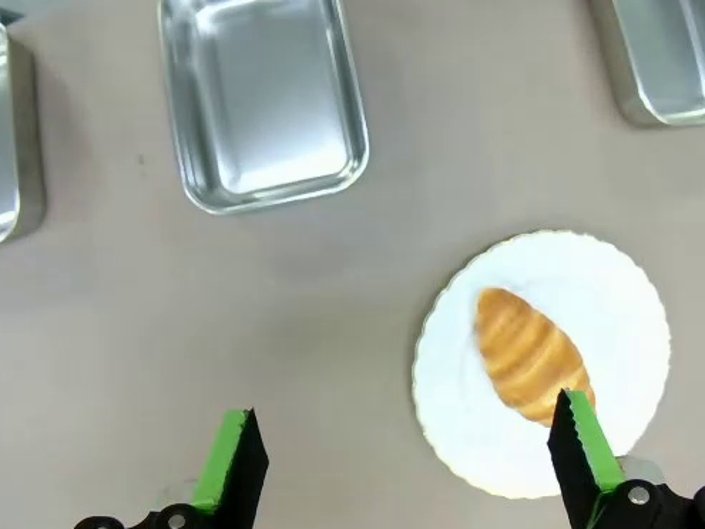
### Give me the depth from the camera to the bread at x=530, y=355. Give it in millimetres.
Approximately 354 millimetres.

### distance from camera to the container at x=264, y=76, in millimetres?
Looks like 377 millimetres.

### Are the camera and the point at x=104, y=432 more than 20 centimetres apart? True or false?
True

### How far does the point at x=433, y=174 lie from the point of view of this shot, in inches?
15.2 inches, roughly.

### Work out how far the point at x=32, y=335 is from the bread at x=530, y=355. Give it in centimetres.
Around 42.0 centimetres.

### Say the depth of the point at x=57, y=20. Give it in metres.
Maybe 0.373 metres.

